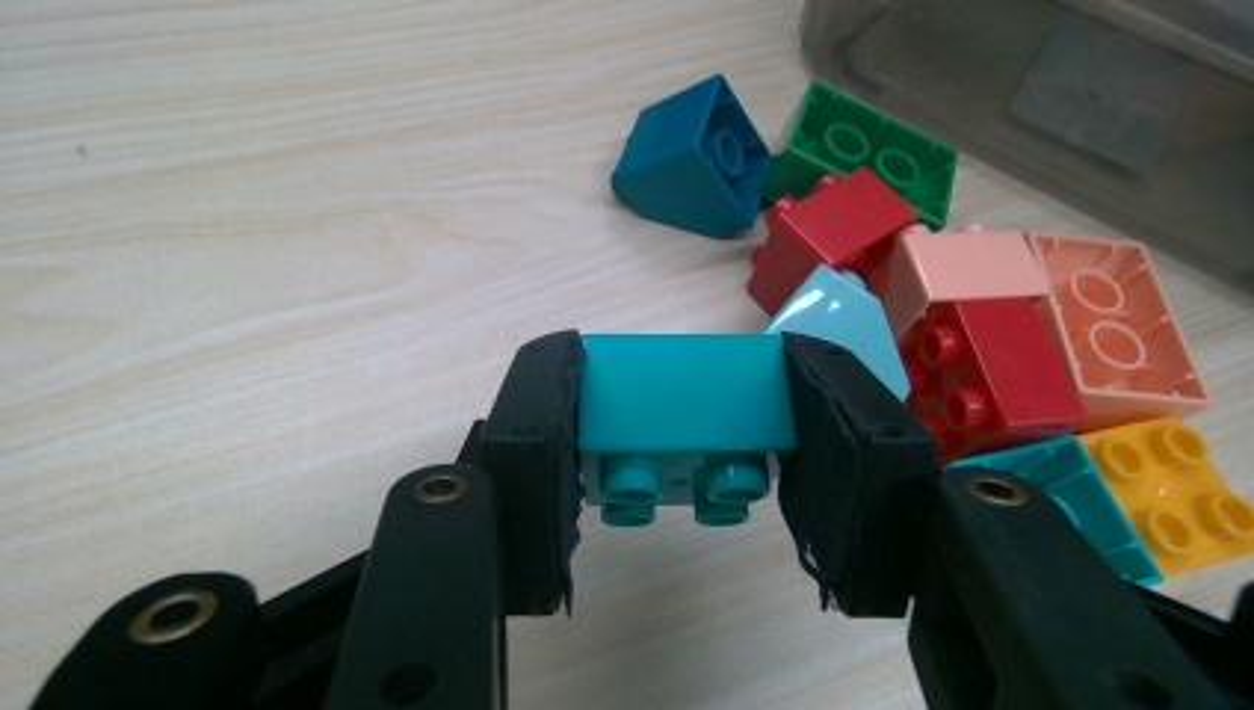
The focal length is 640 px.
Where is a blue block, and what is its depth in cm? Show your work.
Position in the image: (693, 164)
Endpoints: (675, 227), (717, 75)
Size in pixels = sqrt((717 - 675)^2 + (227 - 75)^2) = 158 px
Physical size ≈ 4.3 cm
Distance from the camera = focal length * physical size / size in pixels = 640 * 4.3 / 158 = 17.4 cm
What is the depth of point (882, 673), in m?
0.135
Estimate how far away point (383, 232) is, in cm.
18.3
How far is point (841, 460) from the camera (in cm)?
8.0
